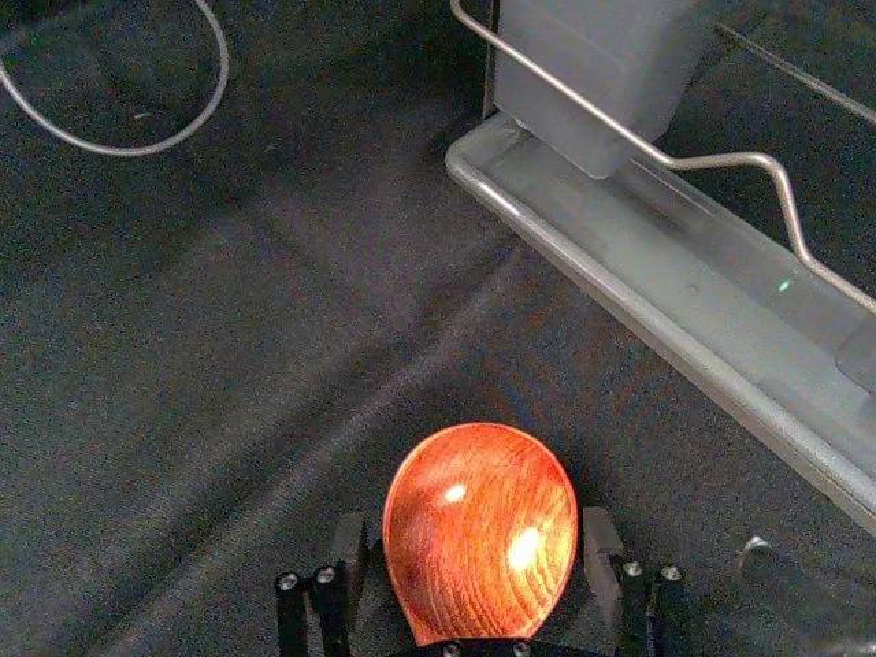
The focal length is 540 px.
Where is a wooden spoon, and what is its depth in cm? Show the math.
Pixel: (479, 513)
Endpoints: (383, 539), (577, 524)
Size in pixels = sqrt((577 - 383)^2 + (539 - 524)^2) = 195 px
Actual size: about 6.2 cm
Distance = focal length * actual size / size in pixels = 540 * 6.2 / 195 = 17.2 cm
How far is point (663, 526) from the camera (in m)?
0.19
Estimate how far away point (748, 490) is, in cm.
19.2
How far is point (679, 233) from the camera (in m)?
0.23
